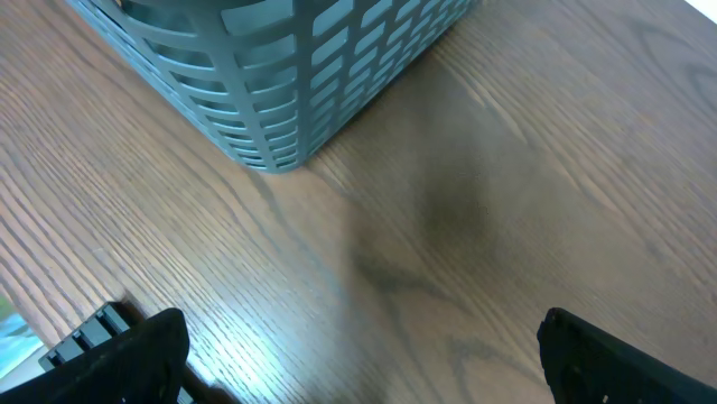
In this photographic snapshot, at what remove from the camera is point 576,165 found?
393 millimetres

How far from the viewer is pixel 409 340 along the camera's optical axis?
32.4 centimetres

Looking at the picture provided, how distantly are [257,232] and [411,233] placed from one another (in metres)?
0.15

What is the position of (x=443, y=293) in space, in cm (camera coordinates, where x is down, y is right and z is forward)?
(8.4, 7.5, 33.9)

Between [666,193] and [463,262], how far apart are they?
25.1cm

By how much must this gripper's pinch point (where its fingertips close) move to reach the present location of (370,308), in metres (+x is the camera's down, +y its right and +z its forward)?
(0.061, 0.008, 0.233)

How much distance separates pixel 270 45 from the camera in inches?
5.98

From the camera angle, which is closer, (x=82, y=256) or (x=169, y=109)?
(x=82, y=256)

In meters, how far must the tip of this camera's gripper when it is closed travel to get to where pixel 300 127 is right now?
0.17

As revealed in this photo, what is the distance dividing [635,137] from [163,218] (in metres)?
0.51

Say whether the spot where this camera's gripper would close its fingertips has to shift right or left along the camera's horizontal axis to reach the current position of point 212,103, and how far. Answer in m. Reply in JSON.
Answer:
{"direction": "left", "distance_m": 0.082}

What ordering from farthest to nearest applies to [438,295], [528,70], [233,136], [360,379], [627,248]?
1. [528,70]
2. [627,248]
3. [438,295]
4. [360,379]
5. [233,136]

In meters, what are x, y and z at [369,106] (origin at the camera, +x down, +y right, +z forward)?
(-0.102, 0.007, 0.385)

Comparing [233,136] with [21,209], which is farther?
[21,209]

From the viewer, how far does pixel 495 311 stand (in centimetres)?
34.0

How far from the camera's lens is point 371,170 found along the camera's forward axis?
1.199ft

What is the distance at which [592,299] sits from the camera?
353mm

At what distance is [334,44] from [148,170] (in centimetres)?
24.9

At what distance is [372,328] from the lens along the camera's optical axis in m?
0.32

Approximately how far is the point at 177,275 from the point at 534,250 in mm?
337

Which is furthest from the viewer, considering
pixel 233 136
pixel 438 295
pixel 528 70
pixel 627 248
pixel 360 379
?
pixel 528 70

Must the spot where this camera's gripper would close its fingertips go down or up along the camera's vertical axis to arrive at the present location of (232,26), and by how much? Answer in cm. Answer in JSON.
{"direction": "up", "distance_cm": 10.1}

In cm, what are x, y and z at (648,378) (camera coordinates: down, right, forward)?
(3.1, 5.0, 6.3)

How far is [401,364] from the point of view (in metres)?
0.32

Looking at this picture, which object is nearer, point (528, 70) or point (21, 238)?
point (21, 238)

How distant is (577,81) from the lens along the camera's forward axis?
0.42 metres

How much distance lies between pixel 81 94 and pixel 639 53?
2.075 feet
